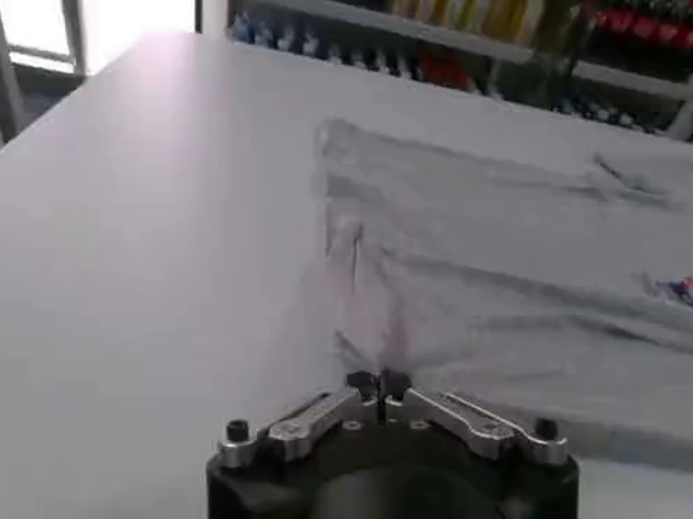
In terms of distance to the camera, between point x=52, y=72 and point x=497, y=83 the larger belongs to point x=52, y=72.
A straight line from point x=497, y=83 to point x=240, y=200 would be 141.3 centimeters long.
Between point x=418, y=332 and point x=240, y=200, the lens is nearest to point x=418, y=332.
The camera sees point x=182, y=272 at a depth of 27.8 centimeters.
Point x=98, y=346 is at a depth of 22.8 centimeters.
